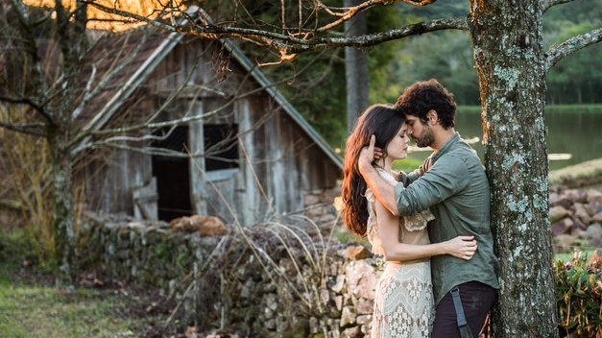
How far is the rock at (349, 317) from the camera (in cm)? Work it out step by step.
Edges: (347, 306), (347, 326)
Physical size ≈ 20.8 cm
Apparent size = 326 − 306 = 20 px
Focal length ≈ 670 px
Depth = focal length × physical size / apparent size = 670 × 20.8 / 20 = 696.8 cm
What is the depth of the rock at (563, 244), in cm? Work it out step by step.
Edges: (553, 240), (576, 240)
Physical size ≈ 38.2 cm
Apparent size = 576 − 553 = 23 px
Depth = focal length × physical size / apparent size = 670 × 38.2 / 23 = 1112.8 cm
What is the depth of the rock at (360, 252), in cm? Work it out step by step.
Edges: (345, 252), (371, 253)
Physical size ≈ 26.8 cm
Apparent size = √((371 − 345)² + (253 − 252)²) = 26 px
Depth = focal length × physical size / apparent size = 670 × 26.8 / 26 = 690.6 cm
